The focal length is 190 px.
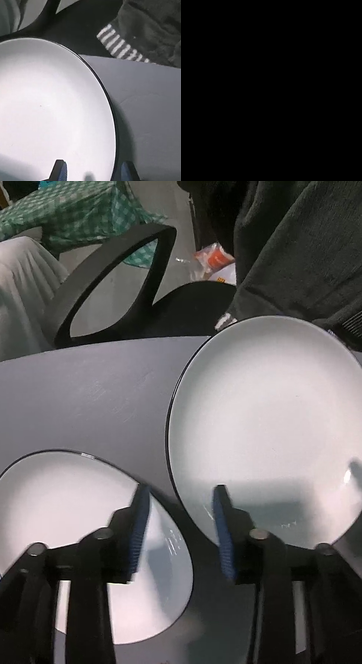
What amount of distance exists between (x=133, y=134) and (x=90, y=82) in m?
0.063

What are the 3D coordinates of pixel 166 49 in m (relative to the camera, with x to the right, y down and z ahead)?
(0.153, -0.088, 0.358)

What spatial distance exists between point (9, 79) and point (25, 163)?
7.4 centimetres

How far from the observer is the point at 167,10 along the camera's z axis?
31.3 cm

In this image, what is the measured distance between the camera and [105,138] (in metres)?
0.123

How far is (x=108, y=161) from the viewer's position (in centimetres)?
11.8

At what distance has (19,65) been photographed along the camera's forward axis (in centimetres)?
14.9

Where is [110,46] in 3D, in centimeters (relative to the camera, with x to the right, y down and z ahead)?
(4.2, -9.4, 39.3)

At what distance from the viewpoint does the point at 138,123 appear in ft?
0.523

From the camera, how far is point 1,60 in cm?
14.8

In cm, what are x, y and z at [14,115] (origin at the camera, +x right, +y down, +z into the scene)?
(-6.6, 2.0, 15.4)

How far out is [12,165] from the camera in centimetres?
14.4

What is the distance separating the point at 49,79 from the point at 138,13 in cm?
30.6

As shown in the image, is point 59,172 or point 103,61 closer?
point 59,172

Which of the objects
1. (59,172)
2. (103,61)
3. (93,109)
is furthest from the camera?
(103,61)

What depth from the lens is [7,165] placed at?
144 millimetres

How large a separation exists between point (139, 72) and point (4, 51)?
0.388ft

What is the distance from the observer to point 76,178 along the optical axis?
0.431 ft

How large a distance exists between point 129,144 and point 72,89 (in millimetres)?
69

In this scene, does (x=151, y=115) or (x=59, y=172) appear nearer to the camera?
(x=59, y=172)

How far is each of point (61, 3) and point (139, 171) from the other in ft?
3.333

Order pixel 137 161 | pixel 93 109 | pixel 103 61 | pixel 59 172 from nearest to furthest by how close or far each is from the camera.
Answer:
pixel 59 172 < pixel 93 109 < pixel 137 161 < pixel 103 61

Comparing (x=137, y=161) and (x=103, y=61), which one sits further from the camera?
(x=103, y=61)
